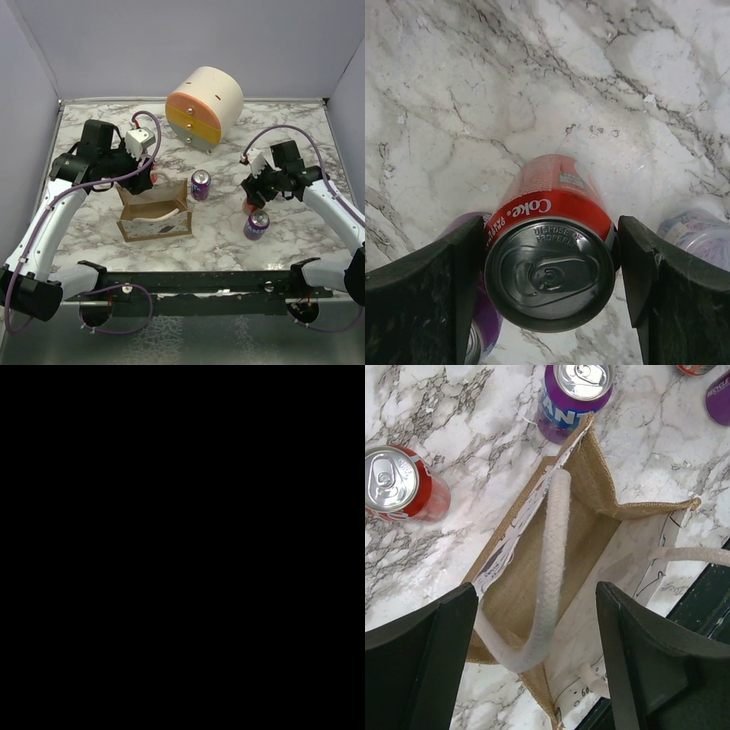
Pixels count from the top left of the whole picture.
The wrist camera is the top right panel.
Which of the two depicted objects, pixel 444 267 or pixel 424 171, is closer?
pixel 444 267

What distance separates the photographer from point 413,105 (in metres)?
0.23

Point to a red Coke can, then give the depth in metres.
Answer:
(550,228), 0.117 metres

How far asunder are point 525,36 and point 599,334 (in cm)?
26.7

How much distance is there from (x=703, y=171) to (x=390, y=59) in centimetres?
25.8

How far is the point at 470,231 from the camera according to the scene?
12.1 centimetres

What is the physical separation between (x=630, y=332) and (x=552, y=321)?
7.66 inches

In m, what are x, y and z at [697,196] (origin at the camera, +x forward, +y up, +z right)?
(0.243, -0.012, 0.126)

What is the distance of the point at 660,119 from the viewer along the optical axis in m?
0.23

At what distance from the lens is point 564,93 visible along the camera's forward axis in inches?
8.98

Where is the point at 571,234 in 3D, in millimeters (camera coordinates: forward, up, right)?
(117, -20, 10)

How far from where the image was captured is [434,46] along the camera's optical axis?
224 millimetres

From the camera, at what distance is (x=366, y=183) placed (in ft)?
0.83

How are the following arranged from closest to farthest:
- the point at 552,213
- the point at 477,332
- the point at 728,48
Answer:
the point at 552,213
the point at 477,332
the point at 728,48

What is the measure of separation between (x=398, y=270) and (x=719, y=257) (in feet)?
0.70

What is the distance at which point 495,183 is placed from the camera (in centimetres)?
24.8

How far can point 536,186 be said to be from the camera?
0.14 meters

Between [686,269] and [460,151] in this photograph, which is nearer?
[686,269]
